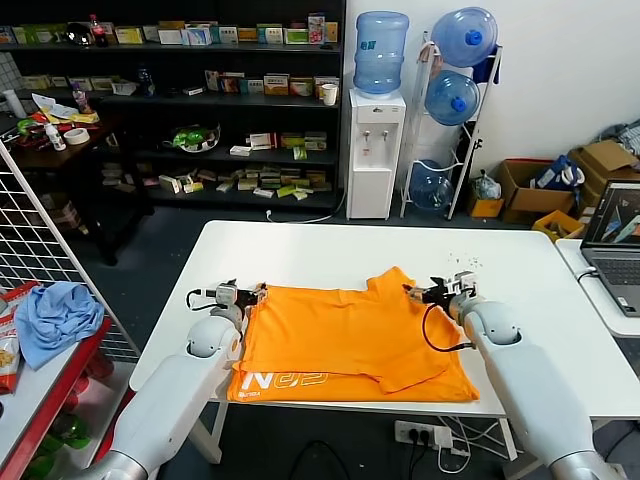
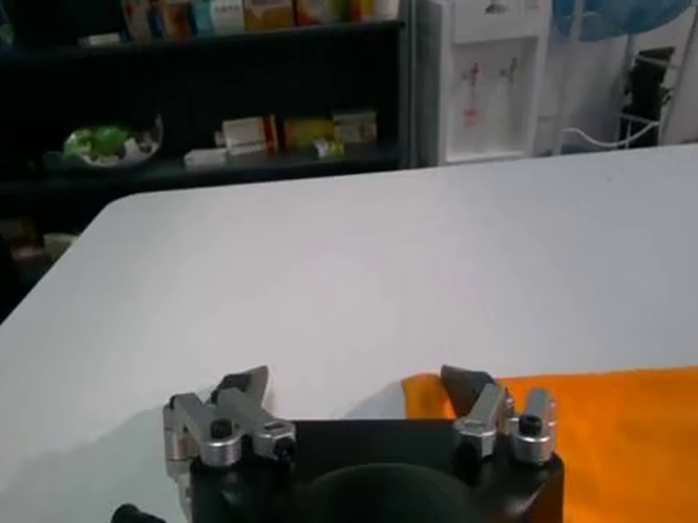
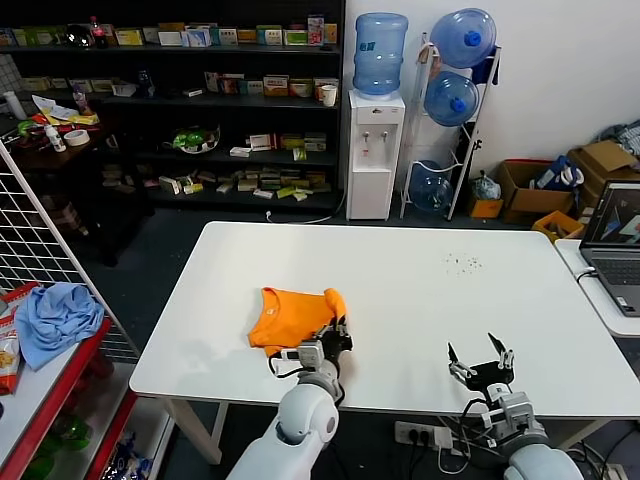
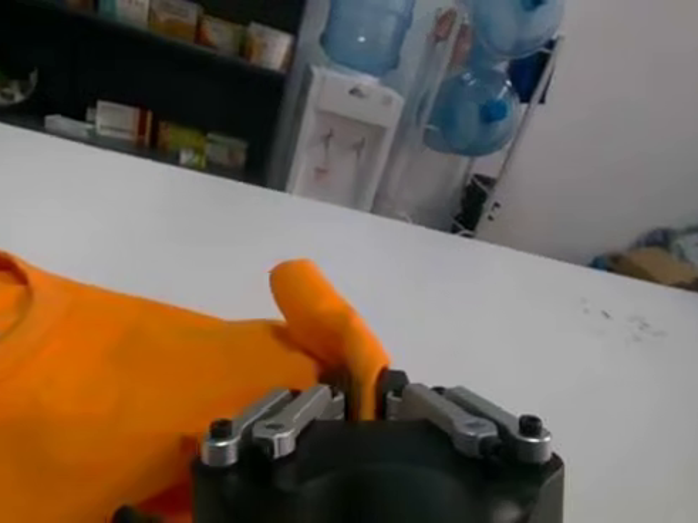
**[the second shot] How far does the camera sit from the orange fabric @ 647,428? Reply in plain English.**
The depth is 19.7 cm.

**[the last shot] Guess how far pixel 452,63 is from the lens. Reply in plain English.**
Looks like 152.4 cm.

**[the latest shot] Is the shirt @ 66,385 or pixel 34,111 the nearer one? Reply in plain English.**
That would be the shirt @ 66,385.

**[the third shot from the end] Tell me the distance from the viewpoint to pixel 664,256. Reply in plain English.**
Pixel 664,256 sits about 30.4 cm away.

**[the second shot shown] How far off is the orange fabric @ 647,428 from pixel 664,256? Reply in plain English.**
Straight line: 15.2 cm.

